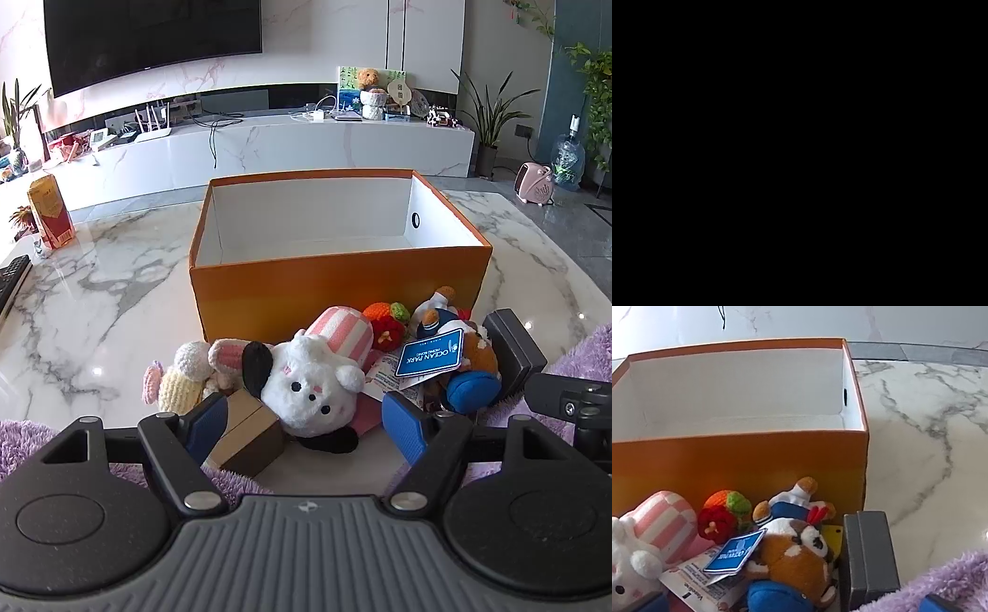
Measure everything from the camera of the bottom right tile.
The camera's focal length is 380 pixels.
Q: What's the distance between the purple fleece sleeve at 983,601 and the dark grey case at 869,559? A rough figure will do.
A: Best guess: 10 cm.
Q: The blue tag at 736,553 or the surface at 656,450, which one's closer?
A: the blue tag at 736,553
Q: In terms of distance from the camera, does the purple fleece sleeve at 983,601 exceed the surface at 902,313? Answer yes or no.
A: No.
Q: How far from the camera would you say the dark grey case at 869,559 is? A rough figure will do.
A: 26 cm, roughly.
